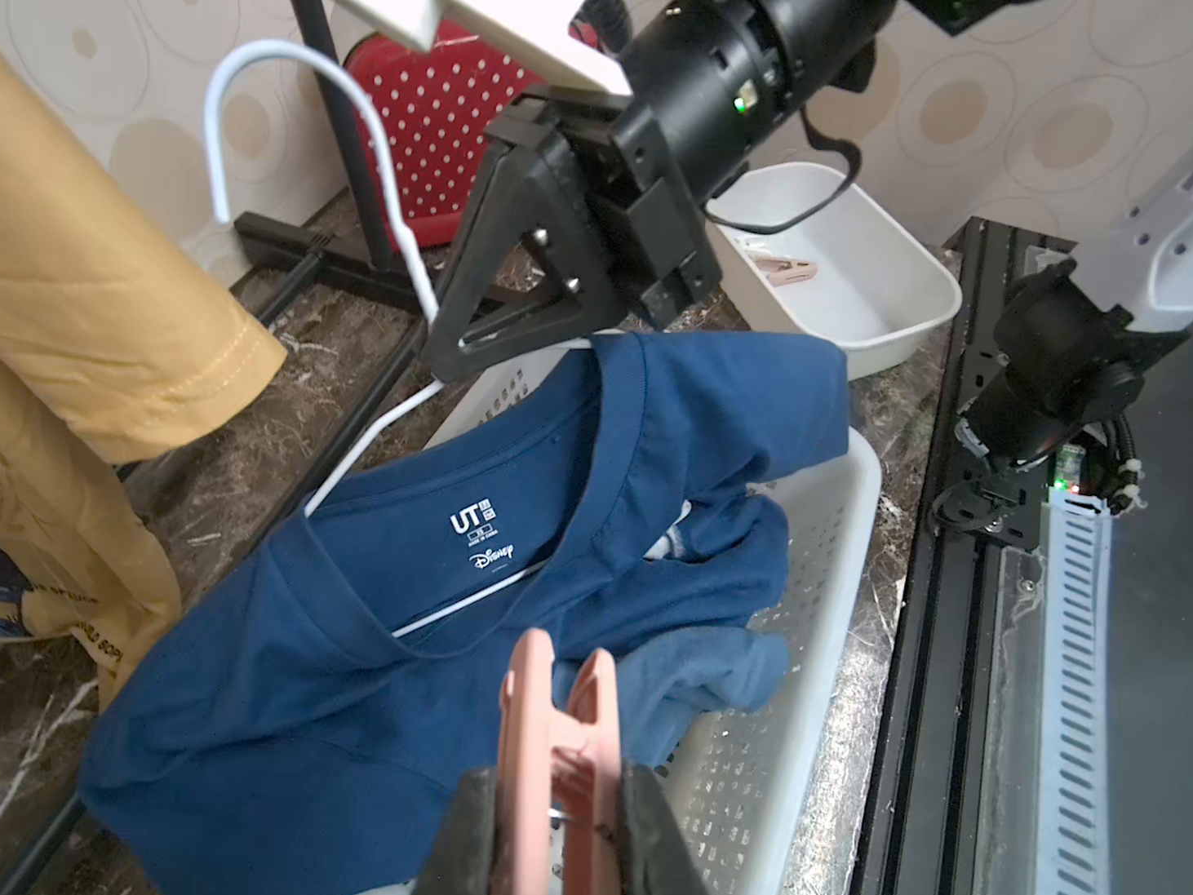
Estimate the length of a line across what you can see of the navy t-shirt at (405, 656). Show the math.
True size ≈ 39.8 cm
Endpoints: (140, 857), (822, 341)
Size in pixels = √((822 − 140)² + (857 − 341)²) = 855 px
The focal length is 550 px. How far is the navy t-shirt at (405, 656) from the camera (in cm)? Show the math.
Depth = focal length × true size ÷ size in pixels = 550 × 39.8 ÷ 855 = 25.6 cm
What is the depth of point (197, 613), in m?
0.254
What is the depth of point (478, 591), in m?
0.278
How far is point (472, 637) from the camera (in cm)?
27.0
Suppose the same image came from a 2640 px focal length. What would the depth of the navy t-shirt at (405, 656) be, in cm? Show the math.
Depth = focal length × true size ÷ size in pixels = 2640 × 39.8 ÷ 855 = 122.9 cm
